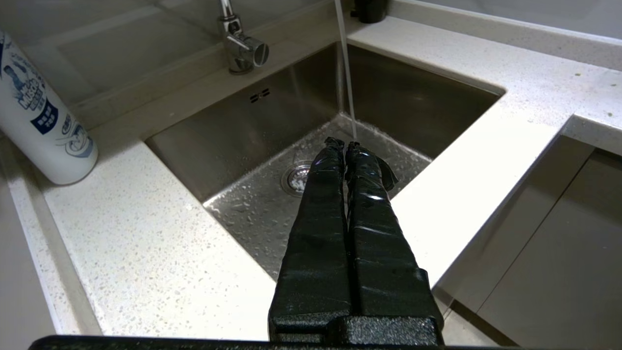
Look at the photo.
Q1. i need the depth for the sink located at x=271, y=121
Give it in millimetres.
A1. 734 millimetres

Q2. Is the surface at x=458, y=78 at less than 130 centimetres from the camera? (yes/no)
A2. Yes

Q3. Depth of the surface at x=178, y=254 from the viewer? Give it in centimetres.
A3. 36.3 centimetres

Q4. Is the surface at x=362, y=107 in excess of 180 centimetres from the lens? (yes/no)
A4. No

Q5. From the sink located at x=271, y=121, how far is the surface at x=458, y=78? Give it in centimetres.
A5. 39.7 centimetres

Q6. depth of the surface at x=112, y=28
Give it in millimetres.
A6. 541 millimetres

